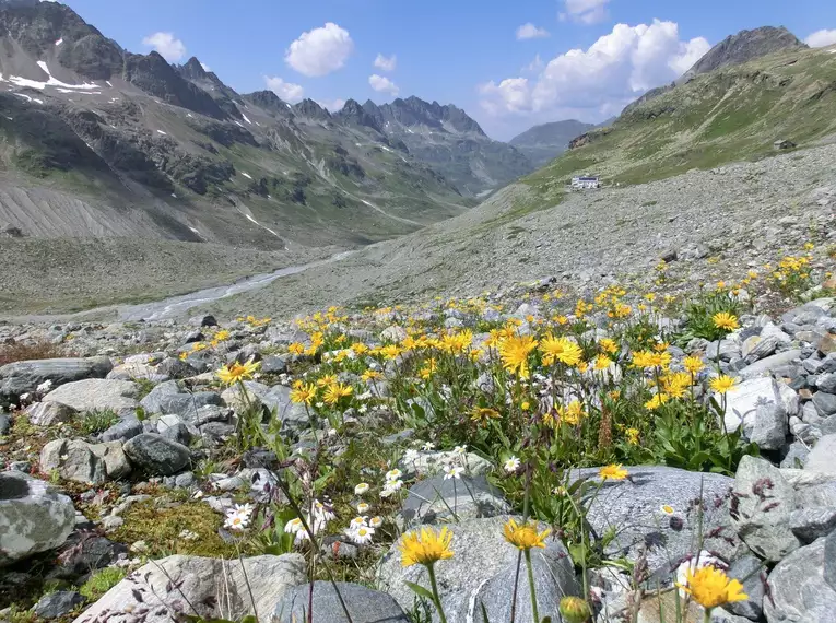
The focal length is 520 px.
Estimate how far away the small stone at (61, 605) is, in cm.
282.0
